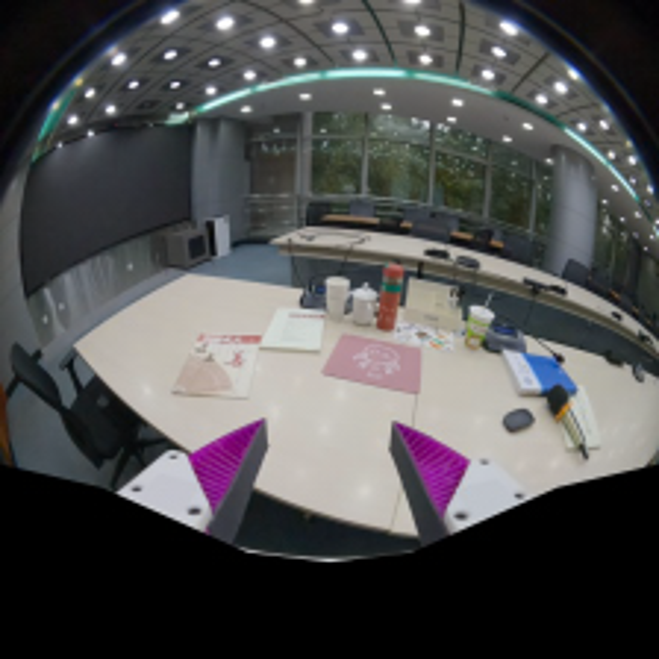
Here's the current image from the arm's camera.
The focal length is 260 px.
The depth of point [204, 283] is 1.2m.
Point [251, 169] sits 4.8m from the camera.
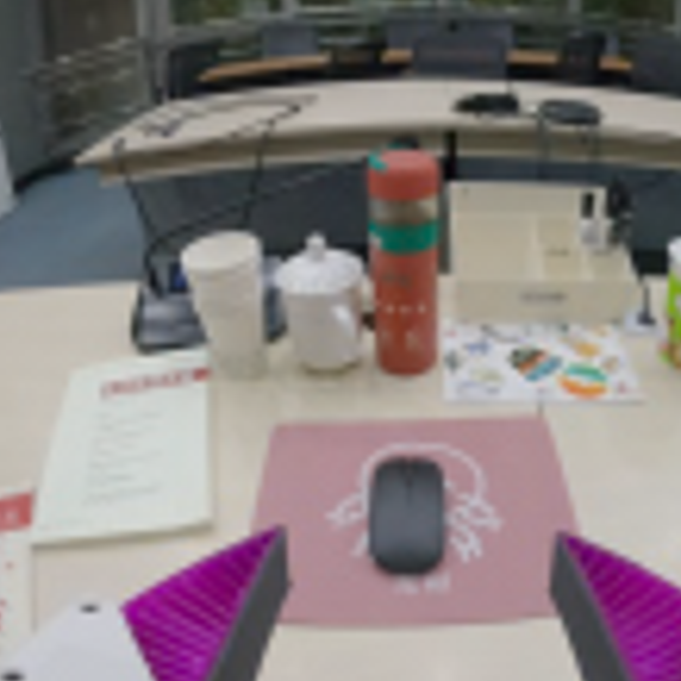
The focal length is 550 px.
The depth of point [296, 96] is 2.0m.
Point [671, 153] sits 1.4m from the camera.
